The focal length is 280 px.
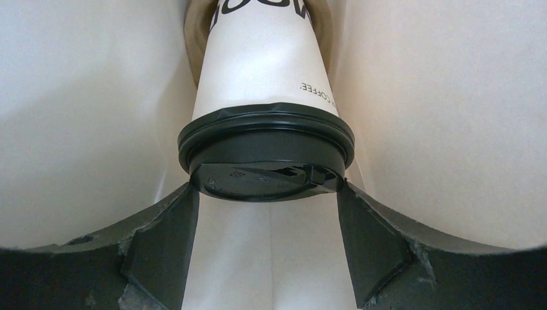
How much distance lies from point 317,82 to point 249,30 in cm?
4.9

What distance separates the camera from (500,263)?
1.77 inches

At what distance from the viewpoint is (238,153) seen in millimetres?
119

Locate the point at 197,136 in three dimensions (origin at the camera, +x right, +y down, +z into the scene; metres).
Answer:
(-0.034, -0.009, 0.127)

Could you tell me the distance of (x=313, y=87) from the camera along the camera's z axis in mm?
140

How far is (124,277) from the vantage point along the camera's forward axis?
0.234ft

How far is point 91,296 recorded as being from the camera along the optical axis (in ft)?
0.200

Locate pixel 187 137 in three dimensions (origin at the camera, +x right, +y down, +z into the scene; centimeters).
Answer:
(-3.9, -0.8, 13.0)

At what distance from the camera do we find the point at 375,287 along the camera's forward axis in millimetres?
96

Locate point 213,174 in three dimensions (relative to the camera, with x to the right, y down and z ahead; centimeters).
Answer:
(-2.7, 0.8, 13.0)

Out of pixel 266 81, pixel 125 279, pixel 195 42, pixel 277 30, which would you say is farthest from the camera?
pixel 195 42

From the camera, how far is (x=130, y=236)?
77 millimetres

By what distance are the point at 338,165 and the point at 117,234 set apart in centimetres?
9.2

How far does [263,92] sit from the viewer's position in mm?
130

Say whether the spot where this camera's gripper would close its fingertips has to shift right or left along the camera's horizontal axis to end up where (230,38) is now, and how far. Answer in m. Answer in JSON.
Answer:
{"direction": "left", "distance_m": 0.022}

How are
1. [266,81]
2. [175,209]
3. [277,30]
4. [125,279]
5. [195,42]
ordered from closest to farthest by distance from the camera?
[125,279] < [175,209] < [266,81] < [277,30] < [195,42]

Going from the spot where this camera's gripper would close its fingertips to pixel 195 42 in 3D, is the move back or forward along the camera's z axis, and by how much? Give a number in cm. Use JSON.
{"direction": "forward", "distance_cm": 6.5}

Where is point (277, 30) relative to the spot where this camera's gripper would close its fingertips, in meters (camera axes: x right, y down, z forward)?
(0.005, -0.086, 0.004)

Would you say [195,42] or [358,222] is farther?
[195,42]

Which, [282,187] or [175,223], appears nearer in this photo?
[175,223]

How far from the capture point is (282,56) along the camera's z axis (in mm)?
144

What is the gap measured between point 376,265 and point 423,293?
2.8cm

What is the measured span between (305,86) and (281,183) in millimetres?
49

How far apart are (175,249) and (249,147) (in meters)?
0.050

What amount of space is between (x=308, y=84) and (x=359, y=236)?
0.075 metres

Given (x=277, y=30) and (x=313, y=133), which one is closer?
(x=313, y=133)

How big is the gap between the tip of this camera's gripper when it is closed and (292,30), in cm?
8.9
